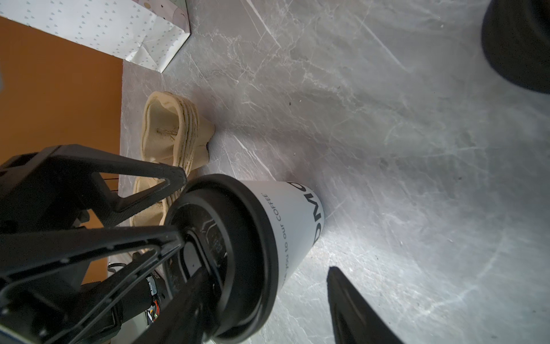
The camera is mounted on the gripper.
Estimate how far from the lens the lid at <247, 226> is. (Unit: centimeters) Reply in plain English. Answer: 9.9 centimetres.
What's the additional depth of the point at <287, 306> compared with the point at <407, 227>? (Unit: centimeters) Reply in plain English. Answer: Close to 6.6 centimetres.
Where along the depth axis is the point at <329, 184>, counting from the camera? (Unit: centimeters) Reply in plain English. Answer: Maybe 18.7 centimetres.
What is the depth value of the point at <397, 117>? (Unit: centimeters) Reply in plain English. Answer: Around 15.4 centimetres.
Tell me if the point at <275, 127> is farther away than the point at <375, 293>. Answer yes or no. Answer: yes
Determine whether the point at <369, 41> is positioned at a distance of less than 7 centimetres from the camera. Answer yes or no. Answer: no
